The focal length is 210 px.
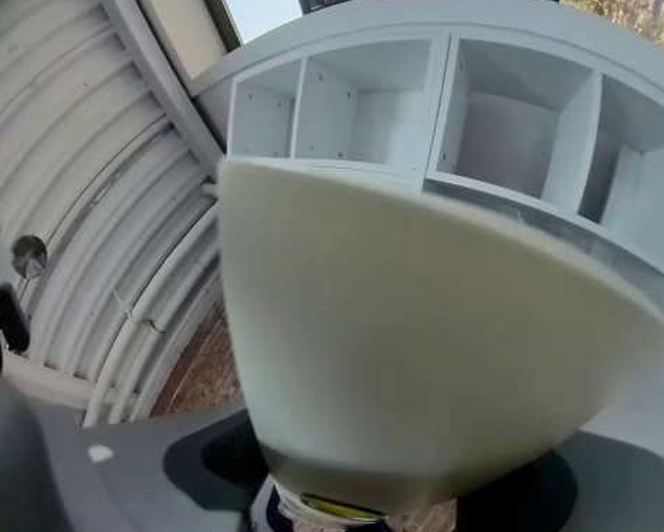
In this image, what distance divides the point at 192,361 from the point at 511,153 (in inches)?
71.42

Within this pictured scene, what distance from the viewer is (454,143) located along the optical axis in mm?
400

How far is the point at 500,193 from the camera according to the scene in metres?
0.266

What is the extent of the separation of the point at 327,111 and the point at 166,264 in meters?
1.124

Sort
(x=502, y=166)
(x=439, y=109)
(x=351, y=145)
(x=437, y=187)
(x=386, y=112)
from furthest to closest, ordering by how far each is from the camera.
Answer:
1. (x=351, y=145)
2. (x=386, y=112)
3. (x=502, y=166)
4. (x=437, y=187)
5. (x=439, y=109)

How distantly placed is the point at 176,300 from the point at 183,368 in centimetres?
45.6

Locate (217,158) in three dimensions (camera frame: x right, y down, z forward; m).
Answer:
(-0.751, -0.712, 1.299)

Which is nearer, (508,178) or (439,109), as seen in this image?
(439,109)

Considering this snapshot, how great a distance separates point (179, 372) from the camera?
46.07 inches

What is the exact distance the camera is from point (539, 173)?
15.98 inches

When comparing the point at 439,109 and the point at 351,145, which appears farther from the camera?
the point at 351,145

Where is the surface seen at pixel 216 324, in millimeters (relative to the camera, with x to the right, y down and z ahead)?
(-760, 357, 1295)

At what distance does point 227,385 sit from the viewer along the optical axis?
1024mm

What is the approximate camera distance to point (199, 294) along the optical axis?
129.0 cm

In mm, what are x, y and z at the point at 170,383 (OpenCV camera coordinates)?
(-1099, 729, 1139)

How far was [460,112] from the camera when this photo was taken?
36.4 cm

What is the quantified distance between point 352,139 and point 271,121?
1.003ft

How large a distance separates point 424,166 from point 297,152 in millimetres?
303

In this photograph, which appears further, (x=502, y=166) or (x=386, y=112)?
(x=386, y=112)

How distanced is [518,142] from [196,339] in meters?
1.823

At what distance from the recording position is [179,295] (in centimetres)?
115.4

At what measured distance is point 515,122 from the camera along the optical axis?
379 mm

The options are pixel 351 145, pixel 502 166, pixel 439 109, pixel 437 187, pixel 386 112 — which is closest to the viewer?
pixel 439 109
